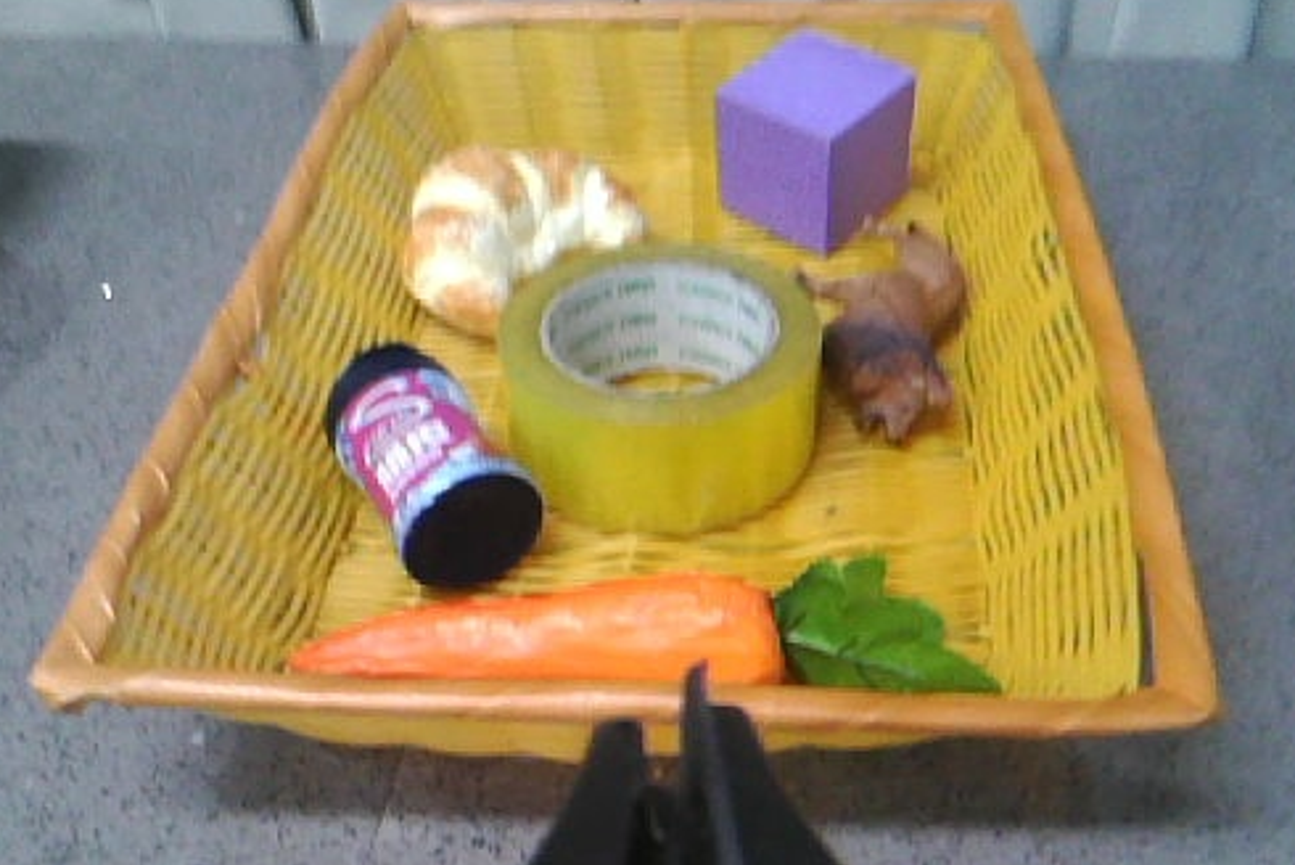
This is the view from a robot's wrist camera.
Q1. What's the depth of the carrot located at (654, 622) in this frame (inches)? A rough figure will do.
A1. Roughly 14 inches.

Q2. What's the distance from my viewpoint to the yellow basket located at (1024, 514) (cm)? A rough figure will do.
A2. 41 centimeters.

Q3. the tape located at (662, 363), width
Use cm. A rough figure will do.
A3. Something like 10 centimeters.

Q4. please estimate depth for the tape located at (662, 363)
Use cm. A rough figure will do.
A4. That's 50 centimeters.

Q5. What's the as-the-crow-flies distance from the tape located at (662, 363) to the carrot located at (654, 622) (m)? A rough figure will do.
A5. Looks like 0.16 meters.

